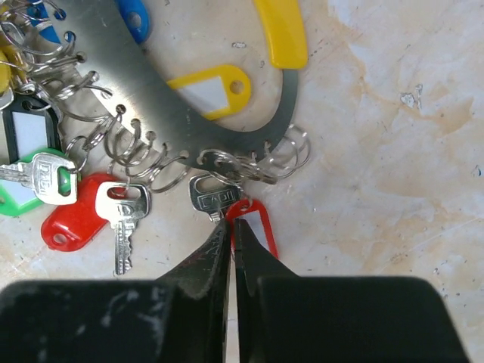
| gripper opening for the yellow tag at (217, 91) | 2.9 centimetres |
